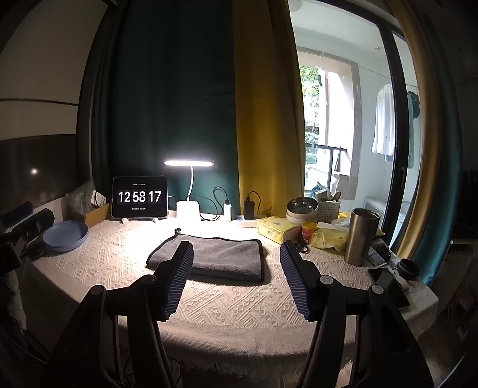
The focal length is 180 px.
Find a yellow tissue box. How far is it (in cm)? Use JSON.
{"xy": [274, 228], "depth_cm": 57.2}
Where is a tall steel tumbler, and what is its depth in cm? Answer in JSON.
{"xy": [364, 221], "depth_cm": 38.3}
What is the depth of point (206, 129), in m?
0.661
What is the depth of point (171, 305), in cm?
7.2
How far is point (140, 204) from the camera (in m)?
0.675
